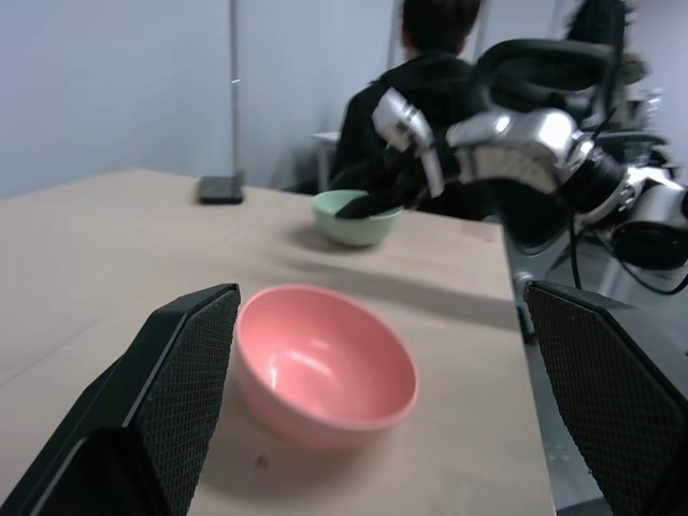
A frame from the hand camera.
Who's farther from the camera here, the spot at pixel [423, 57] or the spot at pixel [214, 406]?
spot at pixel [423, 57]
Who's farther from the camera here, the spot at pixel [522, 158] or the spot at pixel [269, 392]?
spot at pixel [522, 158]
Report the depth value at the spot at pixel [568, 367]. Report lengths in cm. Just the number.
8.3
Taking 3.7 cm as the threshold, is the spot at pixel [174, 470] beyond it from the camera? True or false?
True.
how far away is the spot at pixel [214, 406] from the spot at pixel [522, 158]
Report lengths in cm. Just the number.
39.5
